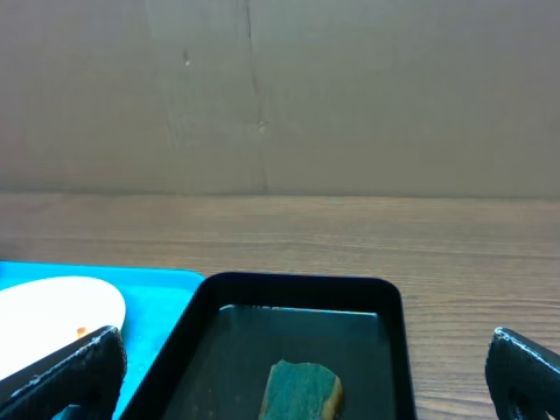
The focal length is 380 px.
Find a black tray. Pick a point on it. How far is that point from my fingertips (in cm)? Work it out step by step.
Where the fingertips would meet: at (302, 347), depth ≈ 9.5 cm
Black tray: at (261, 319), depth ≈ 36.8 cm
Forward = object depth - fingertip depth = 36.8 - 9.5 = 27.3 cm
Right of the fingertips ≈ -4.0 cm
Down from the fingertips ≈ 7.3 cm
Distance = √(forward² + right² + down²) = √(27.3² + (-4.0)² + 7.3²) = 28.5 cm
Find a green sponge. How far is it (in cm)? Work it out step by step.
Position in the image: (302, 397)
Opposite edges: (265, 390), (342, 390)
Size in pixels = 342 - 265 = 77 px
Physical size ≈ 5.4 cm
Depth = focal length · physical size / size in pixels = 380 · 5.4 / 77 = 26.6 cm
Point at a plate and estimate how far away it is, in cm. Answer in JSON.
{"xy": [15, 326], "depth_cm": 36.5}
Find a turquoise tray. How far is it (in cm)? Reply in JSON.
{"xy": [158, 289], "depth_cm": 41.6}
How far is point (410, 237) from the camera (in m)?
0.505
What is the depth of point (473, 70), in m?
0.532
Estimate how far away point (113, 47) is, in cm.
57.9
